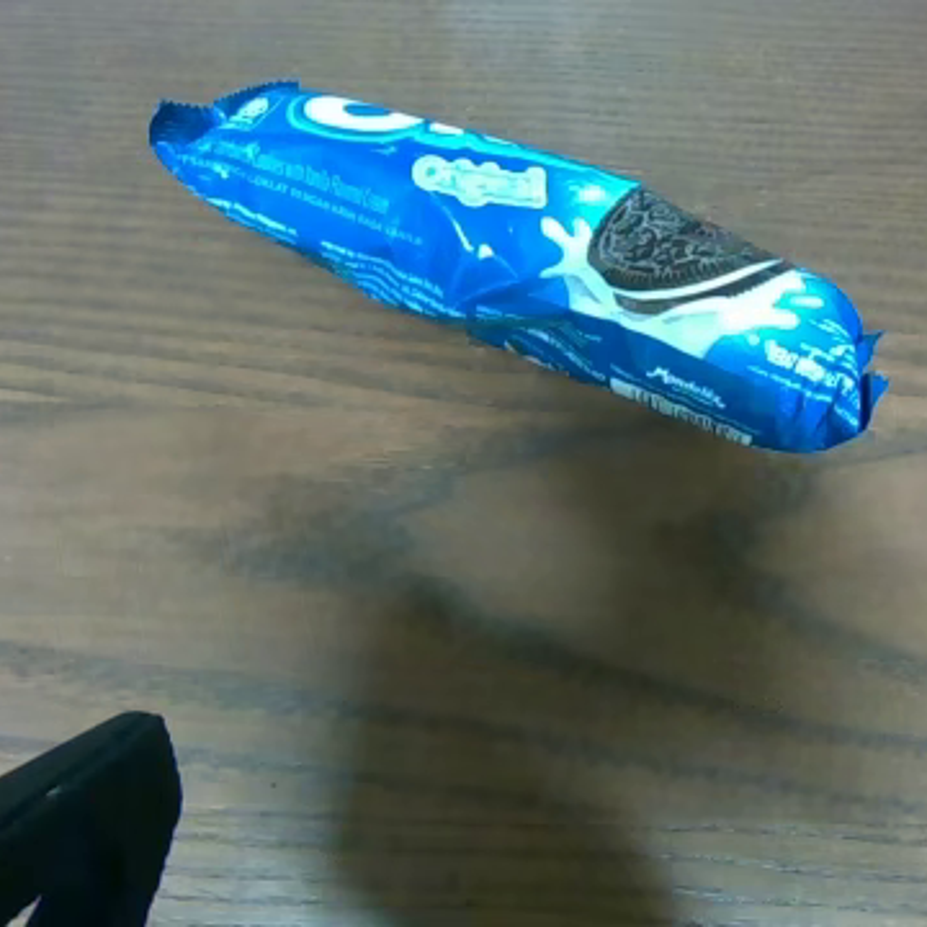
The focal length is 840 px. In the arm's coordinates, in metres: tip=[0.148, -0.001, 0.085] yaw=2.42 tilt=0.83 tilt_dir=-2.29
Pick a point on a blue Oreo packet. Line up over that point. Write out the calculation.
Blue Oreo packet: at (487, 233)
Spot straight below the gripper: (551, 778)
Offset right in the image ~ -0.015 m
Offset up in the image ~ 0.117 m
Image right, in the arm's axes = (cos(yaw), sin(yaw)) = (cos(2.42), sin(2.42)) = (-0.751, 0.661)
Image up, in the arm's axes = (-sin(yaw), cos(yaw)) = (-0.661, -0.751)
Move = offset right * image right + offset up * image up = -0.015 * (-0.751, 0.661) + 0.117 * (-0.661, -0.751) = (-0.066, -0.098) m
New position = tip + move = (0.148, -0.001) + (-0.066, -0.098) = (0.082, -0.099) m
Distance to move = sqrt((-0.066)**2 + (-0.098)**2) = 0.118 m
Already lined up (within 0.02 m)? 0.118 >= 0.02, so no
